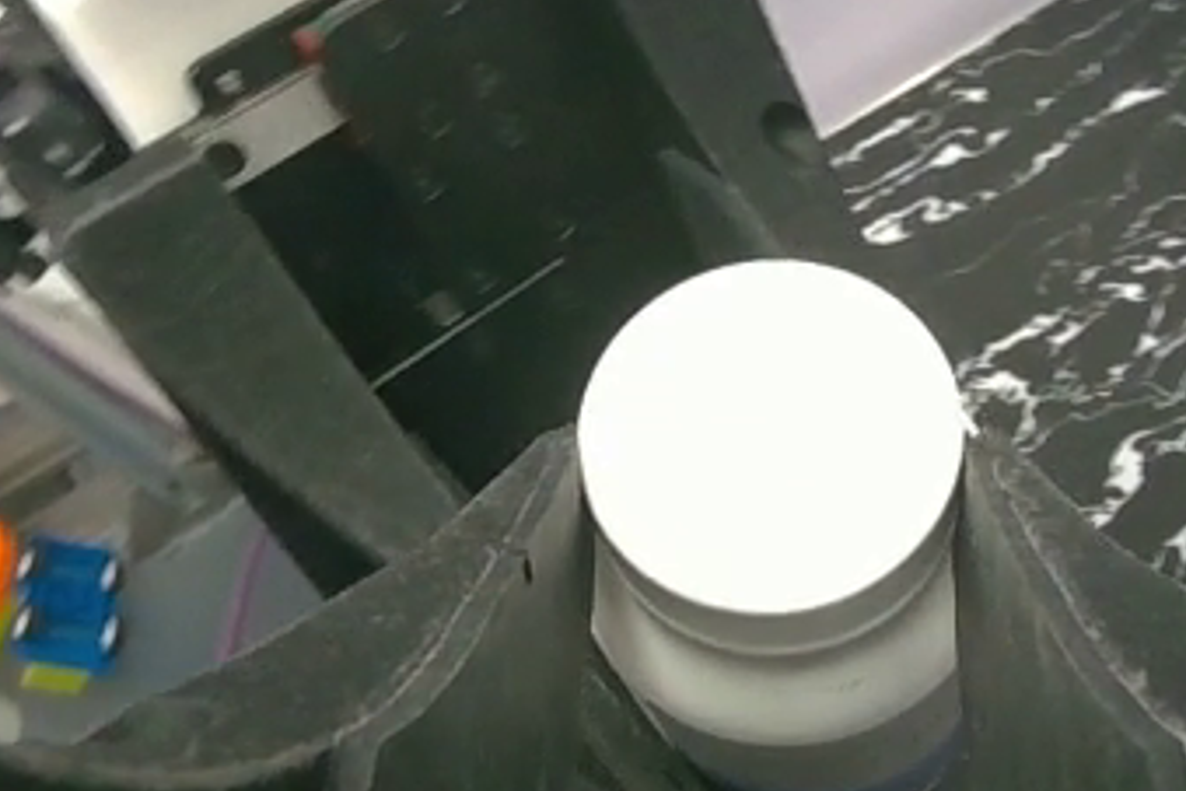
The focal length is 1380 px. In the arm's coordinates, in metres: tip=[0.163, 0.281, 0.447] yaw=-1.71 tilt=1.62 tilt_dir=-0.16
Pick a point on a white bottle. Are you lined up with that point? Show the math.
White bottle: pixel (767, 418)
Spot straight below the gripper: (775, 465)
Offset right in the picture ≈ 0.005 m
Offset up in the picture ≈ -0.004 m
Picture right, in the arm's axes = (cos(yaw), sin(yaw)) = (cos(-1.71), sin(-1.71)) = (-0.139, -0.990)
Picture up, in the arm's axes = (-sin(yaw), cos(yaw)) = (0.990, -0.139)
Move = offset right × picture right + offset up × picture up = 0.005 × (-0.139, -0.990) + (-0.004) × (0.990, -0.139) = (-0.005, -0.004) m
Target = tip + move = (0.163, 0.281) + (-0.005, -0.004) = (0.158, 0.277) m
Distance to move = √((-0.005)² + (-0.004)²) = 0.006 m
Lined up (within 0.02 m)? 0.006 < 0.02, so yes
